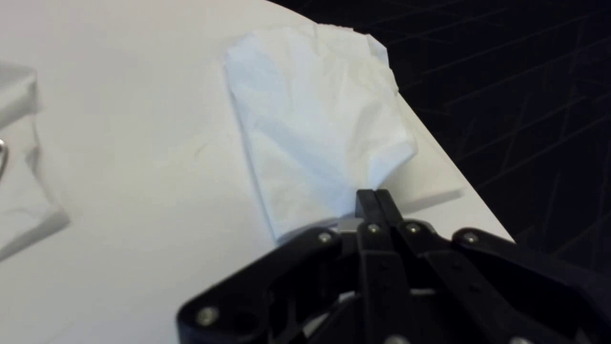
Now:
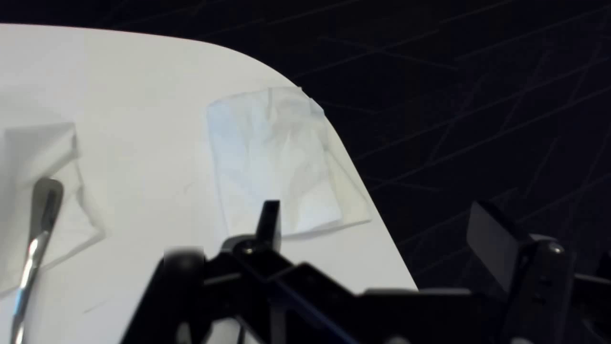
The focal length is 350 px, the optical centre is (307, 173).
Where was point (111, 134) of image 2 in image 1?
[92, 85]
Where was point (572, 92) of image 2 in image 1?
[559, 129]
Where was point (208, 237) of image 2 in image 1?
[239, 222]
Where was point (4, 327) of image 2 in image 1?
out of view
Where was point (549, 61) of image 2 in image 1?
[530, 102]
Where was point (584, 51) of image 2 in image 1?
[560, 92]
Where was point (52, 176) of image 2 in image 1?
out of view
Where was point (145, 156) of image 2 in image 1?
[141, 113]
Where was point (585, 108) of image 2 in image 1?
[576, 143]
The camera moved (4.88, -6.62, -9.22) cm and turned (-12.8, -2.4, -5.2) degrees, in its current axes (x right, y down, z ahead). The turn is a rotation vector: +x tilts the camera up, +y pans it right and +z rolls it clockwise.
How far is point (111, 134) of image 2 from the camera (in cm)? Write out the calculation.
In image 1: (92, 85)
Lens distortion: small
Corrected for the turn = (92, 85) rotated by (12.8, 2.4, 5.2) degrees = (106, -22)
Parallax in y = -22 - 134 = -156 px
Pixels from centre = -22 - 173 = -195 px
Depth = (focal length * move down - pixels from centre * move ahead) / parallax = (350 * (-6.62) - (-195) * (-9.22)) / (-156) = (-2317 - 1797.9) / (-156) = -4114.9 / (-156) = 26.4 cm
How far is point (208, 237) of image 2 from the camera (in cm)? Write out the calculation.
In image 1: (239, 222)
Lens distortion: small
Corrected for the turn = (239, 222) rotated by (12.8, 2.4, 5.2) degrees = (254, 138)
Parallax in y = 138 - 237 = -99 px
Pixels from centre = 138 - 173 = -35 px
Depth = (focal length * move down - pixels from centre * move ahead) / parallax = (350 * (-6.62) - (-35) * (-9.22)) / (-99) = (-2317 - 322.7) / (-99) = -2639.7 / (-99) = 26.7 cm
